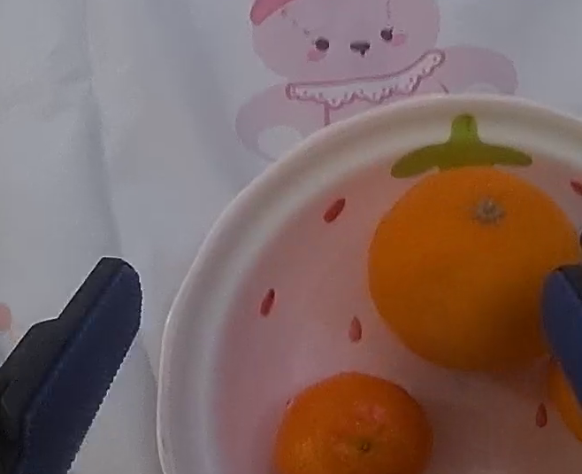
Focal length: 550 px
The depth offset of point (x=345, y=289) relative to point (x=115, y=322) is 7 centimeters.
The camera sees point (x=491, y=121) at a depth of 18 centimeters.
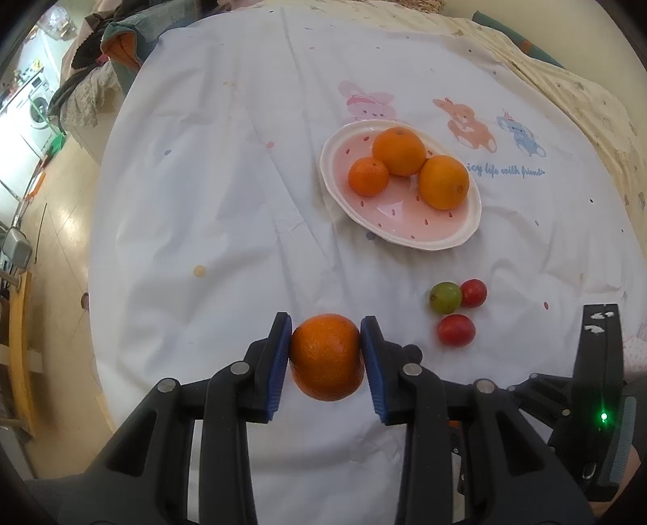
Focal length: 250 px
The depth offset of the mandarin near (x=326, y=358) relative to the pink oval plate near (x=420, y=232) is -15 centimeters.
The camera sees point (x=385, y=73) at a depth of 37 centimeters.
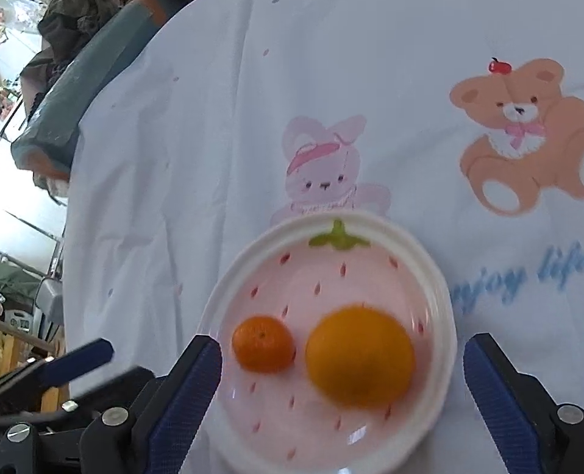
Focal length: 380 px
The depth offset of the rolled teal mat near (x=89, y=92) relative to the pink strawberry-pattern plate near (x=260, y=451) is 28 centimeters.
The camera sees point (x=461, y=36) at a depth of 28 centimeters.
